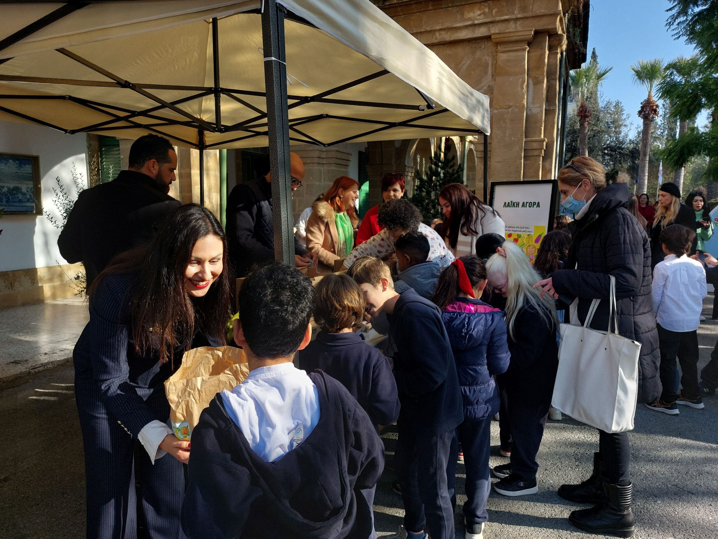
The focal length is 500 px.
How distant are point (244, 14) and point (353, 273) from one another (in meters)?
1.84

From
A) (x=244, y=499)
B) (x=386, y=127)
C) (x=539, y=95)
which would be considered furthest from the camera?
(x=539, y=95)

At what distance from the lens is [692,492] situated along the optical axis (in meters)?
2.91

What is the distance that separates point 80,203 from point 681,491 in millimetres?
3770

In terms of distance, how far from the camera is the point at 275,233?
1852 mm

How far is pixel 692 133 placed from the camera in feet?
46.4

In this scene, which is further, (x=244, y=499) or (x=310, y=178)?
(x=310, y=178)

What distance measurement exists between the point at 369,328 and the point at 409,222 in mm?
707

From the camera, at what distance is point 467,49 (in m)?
8.26

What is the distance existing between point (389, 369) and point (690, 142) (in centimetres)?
1572

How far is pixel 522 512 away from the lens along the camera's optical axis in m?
2.70

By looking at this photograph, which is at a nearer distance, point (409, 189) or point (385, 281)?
point (385, 281)

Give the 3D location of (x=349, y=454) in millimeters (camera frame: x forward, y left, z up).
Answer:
(1337, 25, -493)

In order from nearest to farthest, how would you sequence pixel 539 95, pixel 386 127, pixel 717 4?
pixel 386 127
pixel 539 95
pixel 717 4

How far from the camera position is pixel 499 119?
7.99 m

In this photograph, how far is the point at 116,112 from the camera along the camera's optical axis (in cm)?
423

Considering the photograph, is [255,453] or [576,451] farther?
[576,451]

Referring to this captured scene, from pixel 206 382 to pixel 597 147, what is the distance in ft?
124

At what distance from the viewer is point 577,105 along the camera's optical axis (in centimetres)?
3581

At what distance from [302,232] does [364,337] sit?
223 cm

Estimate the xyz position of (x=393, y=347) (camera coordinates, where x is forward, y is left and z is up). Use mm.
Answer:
(2363, -163, -369)

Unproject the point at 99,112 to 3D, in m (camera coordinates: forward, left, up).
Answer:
(4.13, 2.14, 1.29)

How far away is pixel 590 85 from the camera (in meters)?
35.9
